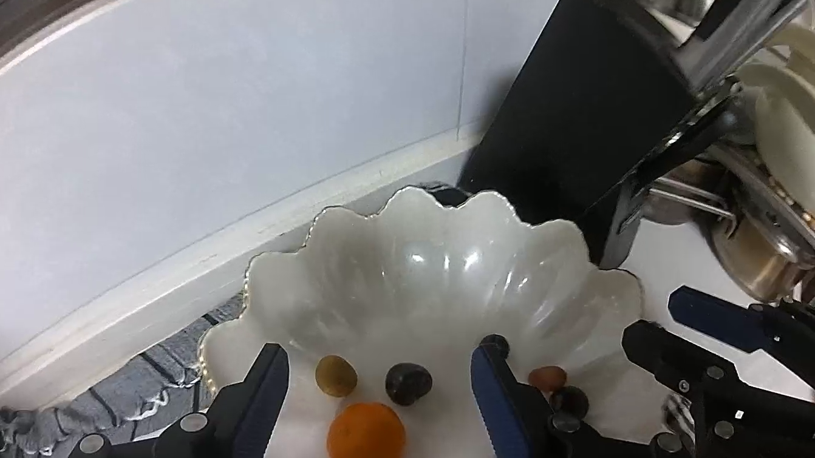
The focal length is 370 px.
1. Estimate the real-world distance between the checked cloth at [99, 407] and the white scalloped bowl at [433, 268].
Looks like 29.7 cm.
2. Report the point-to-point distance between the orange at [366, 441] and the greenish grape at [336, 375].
Around 5.4 cm, point to point.
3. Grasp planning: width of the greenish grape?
Somewhere near 2.9 cm.
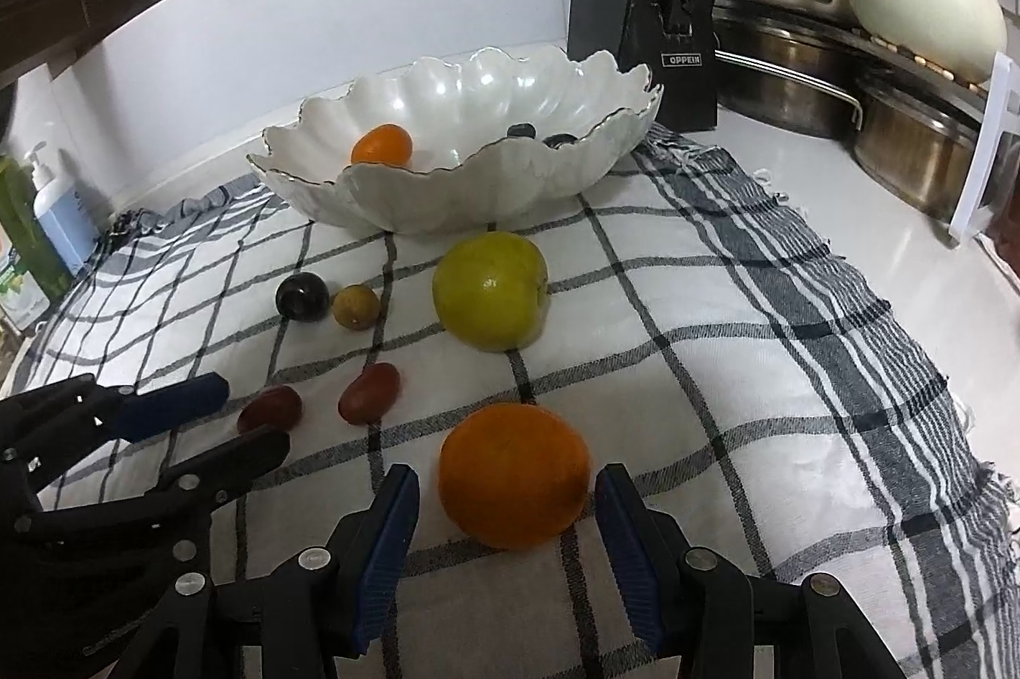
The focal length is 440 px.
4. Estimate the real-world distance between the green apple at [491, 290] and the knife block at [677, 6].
Looks like 29.8 cm.
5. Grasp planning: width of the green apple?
Somewhere near 4.5 cm.
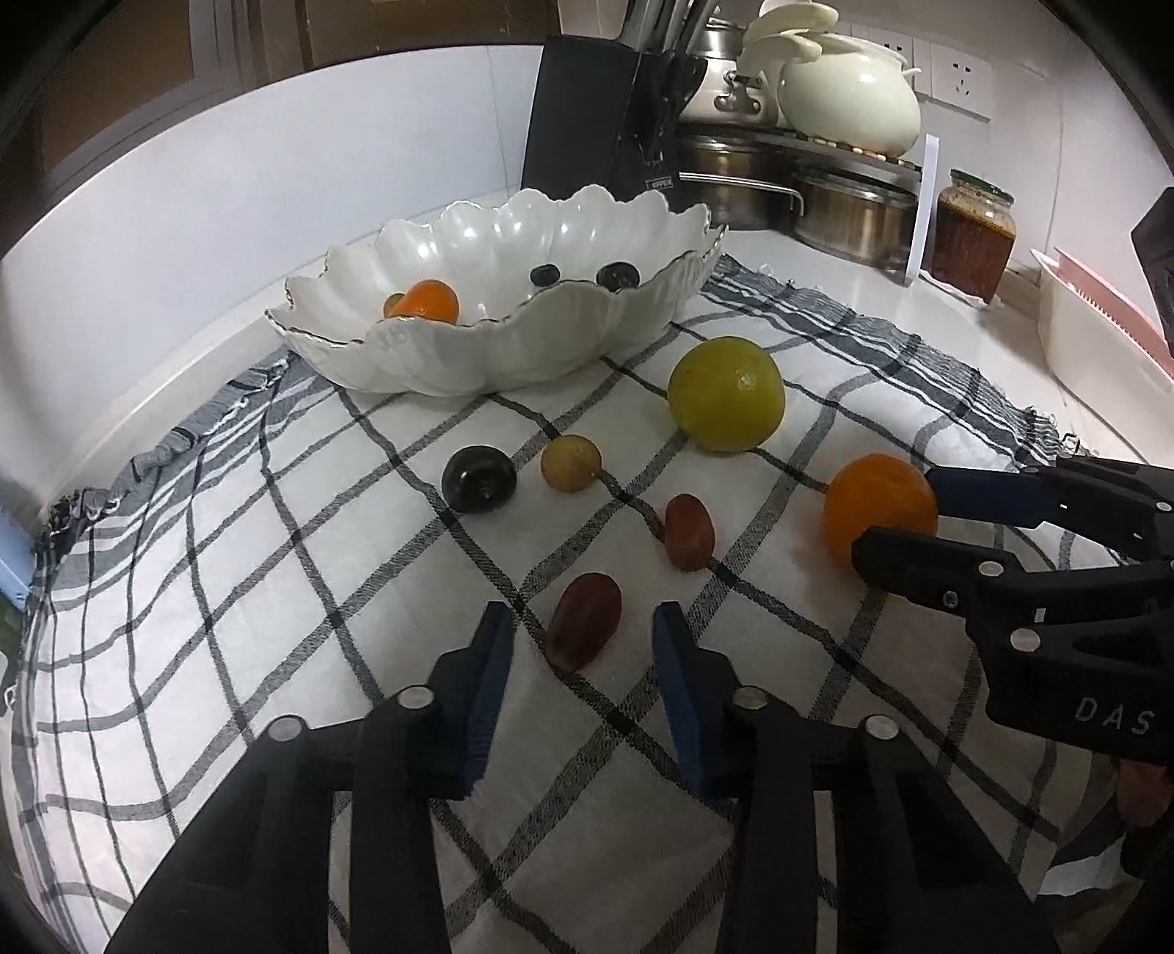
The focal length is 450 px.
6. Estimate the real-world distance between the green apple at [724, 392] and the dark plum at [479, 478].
Looks like 9.7 cm.
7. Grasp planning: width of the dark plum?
Somewhere near 2.9 cm.
